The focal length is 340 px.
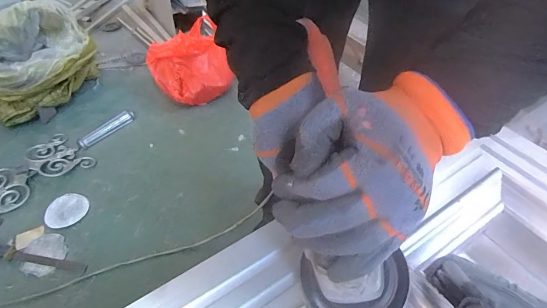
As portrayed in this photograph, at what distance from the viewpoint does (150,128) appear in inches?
48.51

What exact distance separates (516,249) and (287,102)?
37.3 cm

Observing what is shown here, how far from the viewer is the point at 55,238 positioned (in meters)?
0.91

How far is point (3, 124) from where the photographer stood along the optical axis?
117.5cm

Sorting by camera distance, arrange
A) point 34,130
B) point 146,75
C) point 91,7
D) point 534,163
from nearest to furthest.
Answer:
point 534,163
point 34,130
point 146,75
point 91,7

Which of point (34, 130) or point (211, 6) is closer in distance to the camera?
point (211, 6)

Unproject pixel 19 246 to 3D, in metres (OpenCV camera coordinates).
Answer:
(-0.687, 0.249, 0.884)

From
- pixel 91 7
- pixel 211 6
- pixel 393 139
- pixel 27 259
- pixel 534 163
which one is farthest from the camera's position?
pixel 91 7

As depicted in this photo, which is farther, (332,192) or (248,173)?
(248,173)

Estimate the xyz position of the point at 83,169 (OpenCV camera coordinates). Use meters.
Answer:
(-0.620, 0.051, 1.071)

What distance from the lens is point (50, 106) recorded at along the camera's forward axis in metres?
1.23

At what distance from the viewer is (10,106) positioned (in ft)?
3.83

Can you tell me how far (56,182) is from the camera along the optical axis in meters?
1.03

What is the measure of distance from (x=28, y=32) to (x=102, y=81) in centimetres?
32.9

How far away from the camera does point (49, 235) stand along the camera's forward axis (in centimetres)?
91.3

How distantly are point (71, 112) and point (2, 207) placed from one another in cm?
44.8

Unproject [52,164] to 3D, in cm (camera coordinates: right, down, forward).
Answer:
(-73.0, 3.4, 107.6)

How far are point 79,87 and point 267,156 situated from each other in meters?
1.37

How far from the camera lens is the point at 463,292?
294 mm

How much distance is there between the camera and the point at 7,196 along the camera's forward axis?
99.9cm

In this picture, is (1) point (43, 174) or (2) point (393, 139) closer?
(2) point (393, 139)

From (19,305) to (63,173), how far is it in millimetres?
414

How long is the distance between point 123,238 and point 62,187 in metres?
0.30
